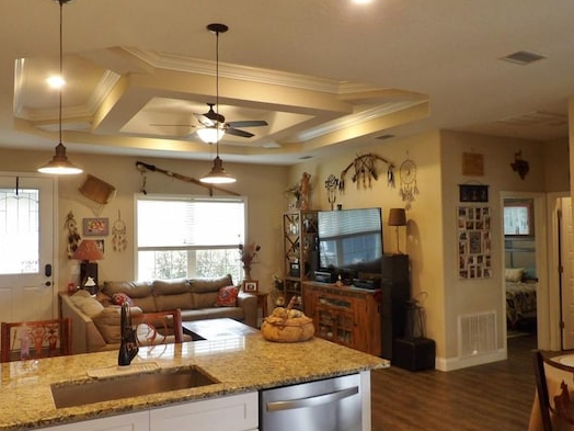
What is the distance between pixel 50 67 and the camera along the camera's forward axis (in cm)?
404

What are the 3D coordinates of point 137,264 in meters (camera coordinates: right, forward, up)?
(-2.20, 7.01, -0.73)

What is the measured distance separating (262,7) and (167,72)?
151 centimetres

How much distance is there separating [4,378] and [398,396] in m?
3.39

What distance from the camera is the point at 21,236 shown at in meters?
6.36

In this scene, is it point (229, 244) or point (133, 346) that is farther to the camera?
point (229, 244)

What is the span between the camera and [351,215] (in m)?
6.29

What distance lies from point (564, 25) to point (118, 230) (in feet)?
19.3

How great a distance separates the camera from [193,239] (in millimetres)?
7488

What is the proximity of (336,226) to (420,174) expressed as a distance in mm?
1431

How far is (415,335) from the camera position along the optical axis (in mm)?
5586

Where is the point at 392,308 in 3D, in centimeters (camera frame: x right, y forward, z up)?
(120, 545, -106)

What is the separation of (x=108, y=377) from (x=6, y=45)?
2.09 metres

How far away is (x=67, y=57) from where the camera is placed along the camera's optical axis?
12.5 ft

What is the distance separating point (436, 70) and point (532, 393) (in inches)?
124

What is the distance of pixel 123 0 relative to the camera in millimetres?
2367

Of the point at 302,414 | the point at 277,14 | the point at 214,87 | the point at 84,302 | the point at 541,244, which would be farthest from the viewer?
the point at 541,244

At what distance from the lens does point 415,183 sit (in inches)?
224

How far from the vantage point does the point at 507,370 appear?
5.30 m

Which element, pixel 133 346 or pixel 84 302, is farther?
pixel 84 302

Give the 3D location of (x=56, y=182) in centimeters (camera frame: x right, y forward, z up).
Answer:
(-317, 655, 45)

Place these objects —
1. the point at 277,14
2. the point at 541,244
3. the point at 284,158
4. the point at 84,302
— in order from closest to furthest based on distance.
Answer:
1. the point at 277,14
2. the point at 84,302
3. the point at 541,244
4. the point at 284,158
